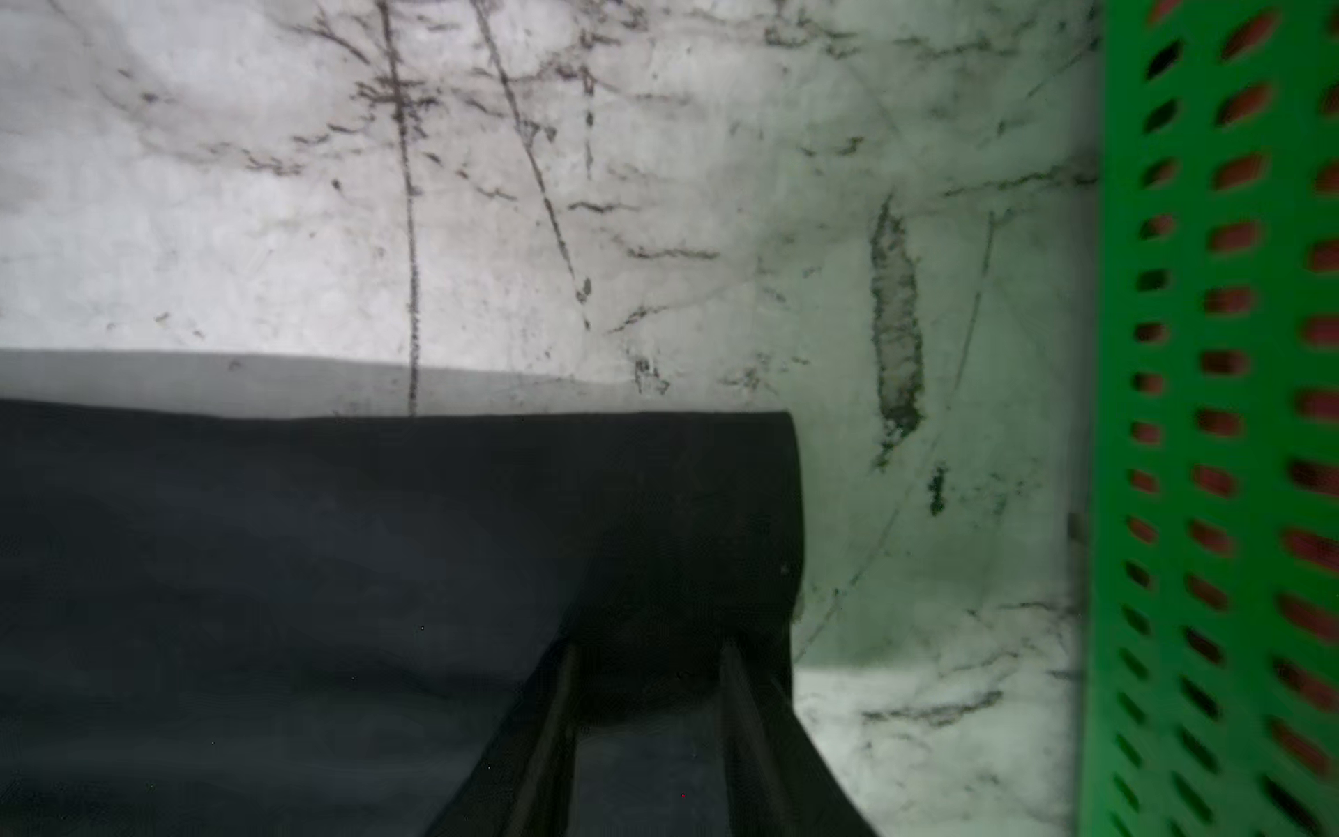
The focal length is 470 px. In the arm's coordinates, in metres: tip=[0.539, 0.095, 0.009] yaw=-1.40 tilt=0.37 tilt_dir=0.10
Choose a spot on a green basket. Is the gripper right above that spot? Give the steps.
Green basket: pixel (1211, 734)
Going straight down, the gripper lands at: (656, 675)
Offset right in the picture ≈ 0.085 m
Offset up in the picture ≈ 0.008 m, after correcting for the viewing angle (in raw pixels, the point is below the landing spot)
Picture right, in the arm's axes = (cos(yaw), sin(yaw)) = (cos(-1.40), sin(-1.40)) = (0.170, -0.985)
Picture up, in the arm's axes = (-sin(yaw), cos(yaw)) = (0.985, 0.170)
Move = offset right * picture right + offset up * picture up = 0.085 * (0.170, -0.985) + 0.008 * (0.985, 0.170) = (0.022, -0.082) m
New position = tip + move = (0.539, 0.095) + (0.022, -0.082) = (0.561, 0.013) m
Distance to move = sqrt(0.022^2 + (-0.082)^2) = 0.085 m
Lined up (within 0.02 m)? 0.085 >= 0.02, so no
